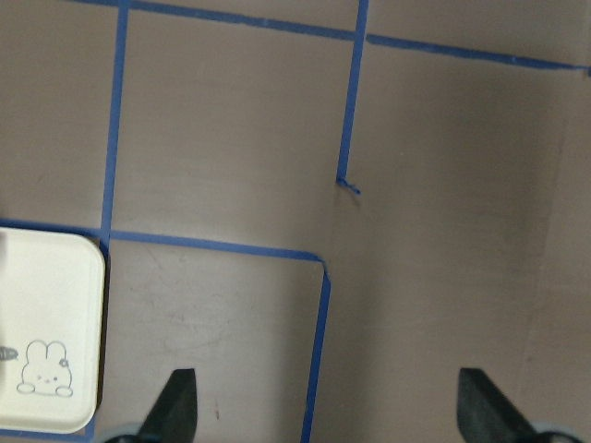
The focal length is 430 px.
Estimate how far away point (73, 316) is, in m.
0.461
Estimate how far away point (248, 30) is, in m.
0.441
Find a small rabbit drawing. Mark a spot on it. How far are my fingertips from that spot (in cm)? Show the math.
Where the fingertips would meet: at (331, 376), depth ~ 16.0 cm
Small rabbit drawing: at (46, 371), depth ~ 46.6 cm
Ahead = object depth - fingertip depth = 46.6 - 16.0 = 30.6 cm
Right of the fingertips ~ -28.6 cm
Down from the fingertips ~ 10.4 cm
Distance = sqrt(ahead**2 + right**2 + down**2) = sqrt(30.6**2 + (-28.6)**2 + 10.4**2) = 43.2 cm
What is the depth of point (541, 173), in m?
0.472
